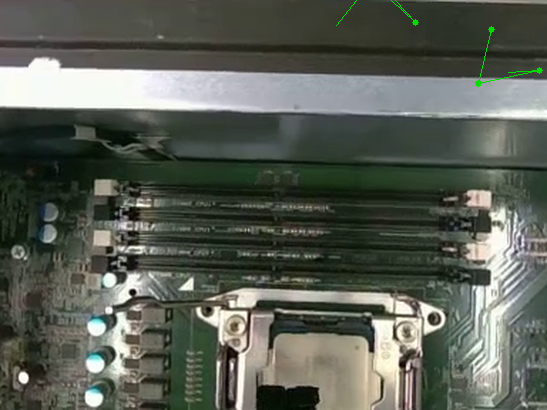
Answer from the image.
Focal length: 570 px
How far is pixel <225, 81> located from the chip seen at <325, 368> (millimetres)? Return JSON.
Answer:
{"value_mm": 164}
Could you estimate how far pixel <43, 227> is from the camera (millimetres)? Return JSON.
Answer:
{"value_mm": 230}
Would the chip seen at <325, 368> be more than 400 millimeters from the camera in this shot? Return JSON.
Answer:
{"value": false}
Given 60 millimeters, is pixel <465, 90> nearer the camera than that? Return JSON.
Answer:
{"value": false}
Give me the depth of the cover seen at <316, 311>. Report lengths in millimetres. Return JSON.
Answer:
{"value_mm": 234}
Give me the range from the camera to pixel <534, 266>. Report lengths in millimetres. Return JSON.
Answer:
{"value_mm": 237}
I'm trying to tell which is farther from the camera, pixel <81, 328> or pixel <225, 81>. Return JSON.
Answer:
{"value": "pixel <81, 328>"}
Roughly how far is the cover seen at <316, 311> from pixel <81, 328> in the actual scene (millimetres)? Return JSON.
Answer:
{"value_mm": 99}
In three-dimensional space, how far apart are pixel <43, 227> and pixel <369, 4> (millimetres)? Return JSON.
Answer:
{"value_mm": 184}
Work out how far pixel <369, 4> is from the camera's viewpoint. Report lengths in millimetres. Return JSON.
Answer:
{"value_mm": 90}
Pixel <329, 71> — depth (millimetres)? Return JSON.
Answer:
{"value_mm": 90}
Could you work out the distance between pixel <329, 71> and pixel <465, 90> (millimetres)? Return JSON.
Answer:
{"value_mm": 22}
